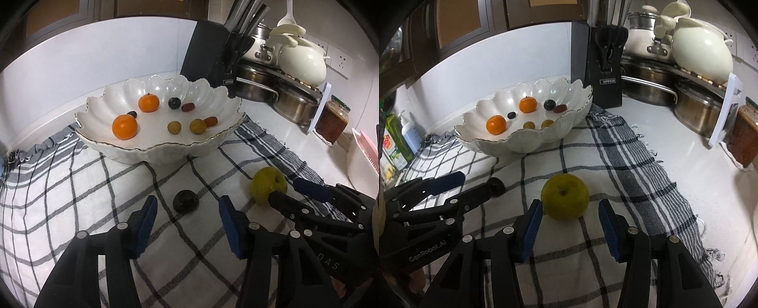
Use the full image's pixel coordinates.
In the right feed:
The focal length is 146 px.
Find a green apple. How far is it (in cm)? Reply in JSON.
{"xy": [565, 196], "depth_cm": 12.7}
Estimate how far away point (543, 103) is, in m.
0.348
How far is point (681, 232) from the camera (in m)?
0.114
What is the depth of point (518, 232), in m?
0.074
